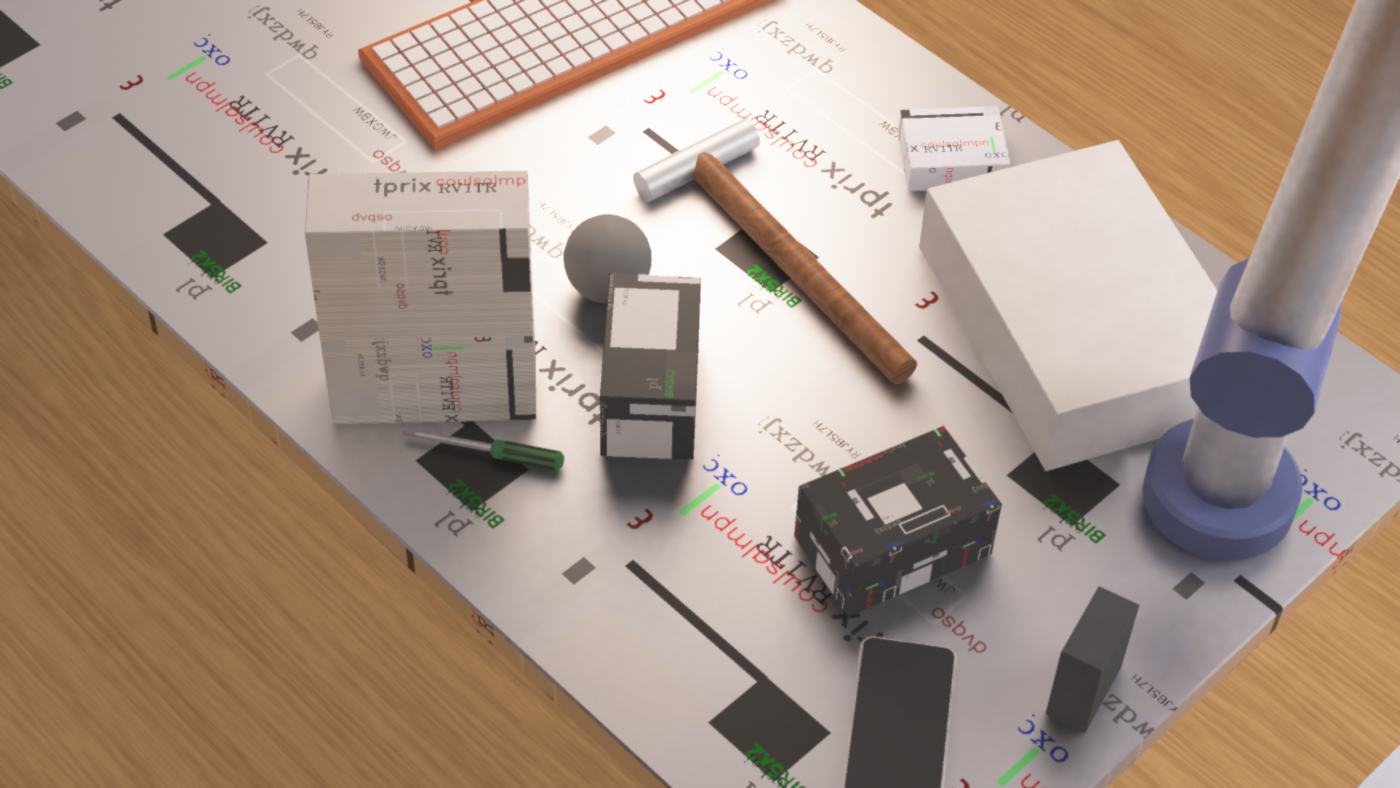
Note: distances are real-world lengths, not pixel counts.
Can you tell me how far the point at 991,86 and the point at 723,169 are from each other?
4.120 feet

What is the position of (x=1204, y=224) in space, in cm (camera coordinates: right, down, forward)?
(62.1, -20.9, 305.7)

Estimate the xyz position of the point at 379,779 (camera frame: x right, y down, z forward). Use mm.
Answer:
(-328, 394, 2540)

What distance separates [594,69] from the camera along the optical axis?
2102mm

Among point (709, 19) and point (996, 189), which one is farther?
point (709, 19)

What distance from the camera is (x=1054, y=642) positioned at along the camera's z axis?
1.76 meters

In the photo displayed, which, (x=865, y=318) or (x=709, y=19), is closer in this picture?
(x=865, y=318)

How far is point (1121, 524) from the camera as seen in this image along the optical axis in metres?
1.83

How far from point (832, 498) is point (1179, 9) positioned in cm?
173.6

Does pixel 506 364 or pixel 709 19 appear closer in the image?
pixel 506 364

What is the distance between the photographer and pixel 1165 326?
186.3cm

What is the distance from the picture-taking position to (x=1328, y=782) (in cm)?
256.5

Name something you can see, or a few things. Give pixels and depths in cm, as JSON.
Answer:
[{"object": "ball", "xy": [604, 253], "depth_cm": 190.3}]

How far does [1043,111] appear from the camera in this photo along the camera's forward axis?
317.4cm

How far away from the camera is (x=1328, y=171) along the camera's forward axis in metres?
1.53

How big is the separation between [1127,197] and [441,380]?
0.56m

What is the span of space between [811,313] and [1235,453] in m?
0.37

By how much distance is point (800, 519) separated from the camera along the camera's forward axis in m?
1.79
